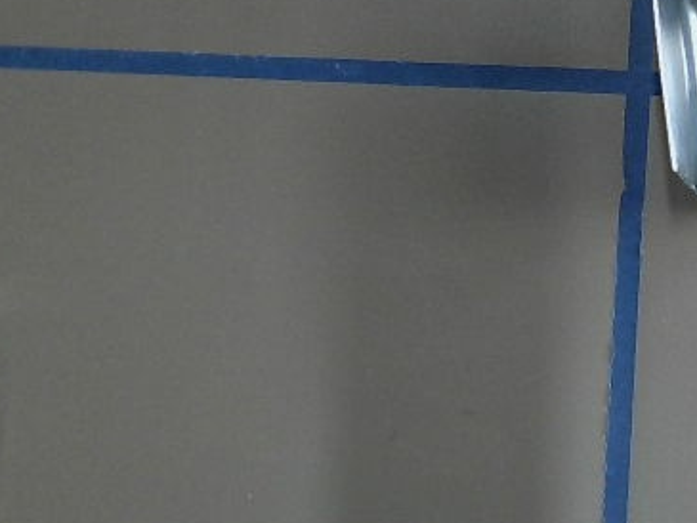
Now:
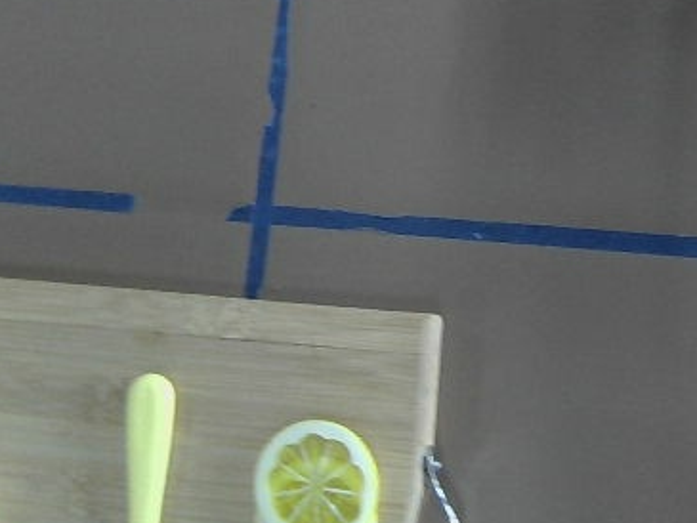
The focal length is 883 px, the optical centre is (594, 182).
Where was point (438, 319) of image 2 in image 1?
out of view
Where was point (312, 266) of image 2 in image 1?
out of view
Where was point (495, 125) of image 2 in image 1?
out of view
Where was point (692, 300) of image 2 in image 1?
[205, 123]
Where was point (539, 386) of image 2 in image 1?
[43, 222]
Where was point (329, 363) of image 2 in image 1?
out of view
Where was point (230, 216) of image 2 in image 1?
out of view
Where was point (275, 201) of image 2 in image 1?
out of view
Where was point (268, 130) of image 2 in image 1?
out of view
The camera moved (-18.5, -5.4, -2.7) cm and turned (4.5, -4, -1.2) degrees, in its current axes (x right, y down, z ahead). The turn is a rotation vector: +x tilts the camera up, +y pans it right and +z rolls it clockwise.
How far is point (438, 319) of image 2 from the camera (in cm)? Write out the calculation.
In image 1: out of view, so can't triangulate
Depth by eye ≈ 42.4 cm
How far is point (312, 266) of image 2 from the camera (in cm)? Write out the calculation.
In image 1: out of view, so can't triangulate
Depth by eye ≈ 44.3 cm
